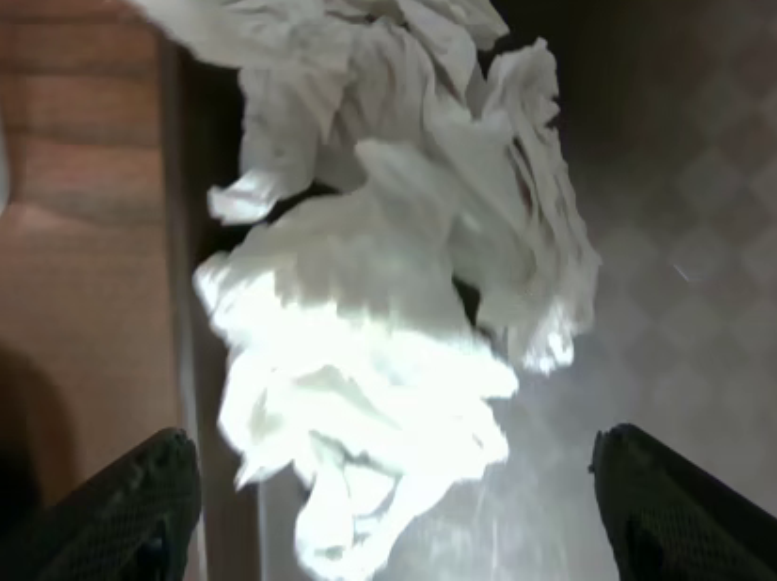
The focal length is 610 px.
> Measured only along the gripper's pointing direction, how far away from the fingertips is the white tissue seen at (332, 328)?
2.5 cm.
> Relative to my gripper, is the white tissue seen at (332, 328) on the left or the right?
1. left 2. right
1
